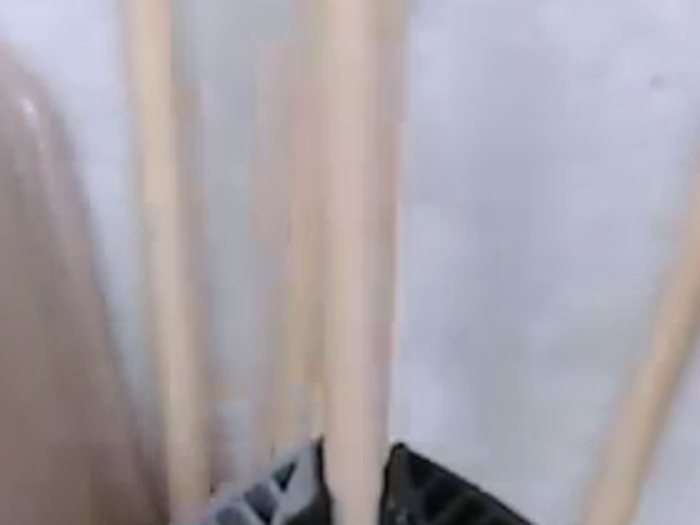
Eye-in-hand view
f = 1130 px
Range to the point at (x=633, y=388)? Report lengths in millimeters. 152
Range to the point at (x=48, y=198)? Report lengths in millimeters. 158
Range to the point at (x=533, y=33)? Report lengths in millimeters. 144
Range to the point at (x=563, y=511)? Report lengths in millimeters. 158
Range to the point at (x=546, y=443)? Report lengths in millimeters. 156
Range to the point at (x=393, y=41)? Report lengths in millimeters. 146
